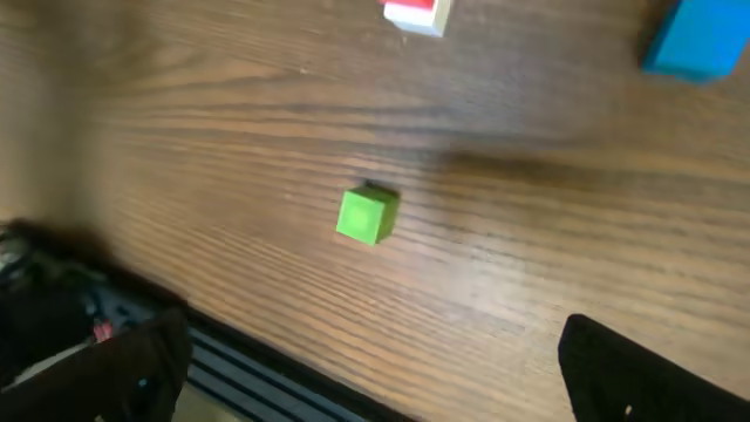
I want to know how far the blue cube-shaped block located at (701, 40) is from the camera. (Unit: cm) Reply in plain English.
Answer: The estimated depth of the blue cube-shaped block located at (701, 40) from the camera is 14.9 cm.
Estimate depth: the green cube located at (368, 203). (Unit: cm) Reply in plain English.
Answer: The distance between the lens and the green cube located at (368, 203) is 21.8 cm.
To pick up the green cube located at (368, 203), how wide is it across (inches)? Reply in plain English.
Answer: Side to side, the width of the green cube located at (368, 203) is about 1.3 in.
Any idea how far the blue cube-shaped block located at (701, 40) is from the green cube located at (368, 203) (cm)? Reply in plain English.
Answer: The estimated distance from the green cube located at (368, 203) to the blue cube-shaped block located at (701, 40) is 16.0 cm.
